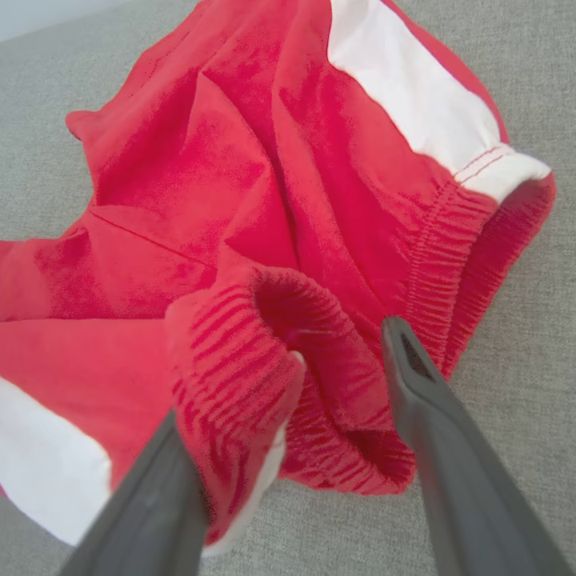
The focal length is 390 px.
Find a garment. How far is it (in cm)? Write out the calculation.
Position in the image: (319, 201)
Endpoints: (26, 513), (468, 70)
Span in pixels = √((468 - 26)² + (513 - 70)²) = 626 px
True span ≈ 22.7 cm
Distance = focal length × true span / span in pixels = 390 × 22.7 / 626 = 14.1 cm
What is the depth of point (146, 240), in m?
0.171
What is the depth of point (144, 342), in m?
0.148
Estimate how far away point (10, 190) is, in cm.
24.1
